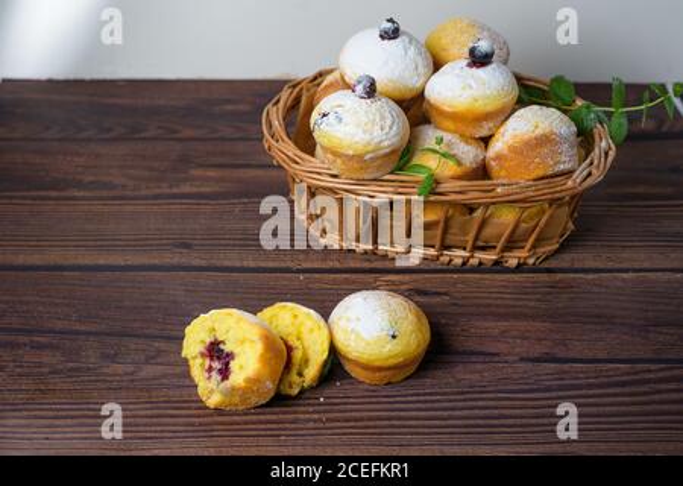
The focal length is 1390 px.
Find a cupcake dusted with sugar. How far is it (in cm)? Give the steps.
Position in the image: (360, 131)
Edge pixels: (333, 93), (387, 172)
Apparent span = sqrt((387 - 333)**2 + (172 - 93)**2) = 96 px
Real span ~ 6.6 cm
Depth = focal length * real span / apparent span = 1390 * 6.6 / 96 = 95.6 cm
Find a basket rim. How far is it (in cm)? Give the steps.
Position in the image: (410, 184)
Edge pixels: (264, 142), (601, 178)
Apparent span = sqrt((601 - 264)**2 + (178 - 142)**2) = 339 px
Real span ~ 24.0 cm
Depth = focal length * real span / apparent span = 1390 * 24.0 / 339 = 98.4 cm
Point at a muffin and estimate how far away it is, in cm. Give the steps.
Position in the image: (232, 359)
Edge pixels: (198, 318), (269, 398)
Apparent span = sqrt((269 - 198)**2 + (398 - 318)**2) = 107 px
Real span ~ 6.8 cm
Depth = focal length * real span / apparent span = 1390 * 6.8 / 107 = 88.3 cm
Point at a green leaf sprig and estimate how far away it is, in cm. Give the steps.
Position in the image: (424, 169)
Edge pixels: (398, 173), (446, 151)
Apparent span = sqrt((446 - 398)**2 + (173 - 151)**2) = 53 px
Real span ~ 3.7 cm
Depth = focal length * real span / apparent span = 1390 * 3.7 / 53 = 97.0 cm
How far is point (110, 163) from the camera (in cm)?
115.7
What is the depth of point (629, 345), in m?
0.94
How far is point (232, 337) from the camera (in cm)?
88.3
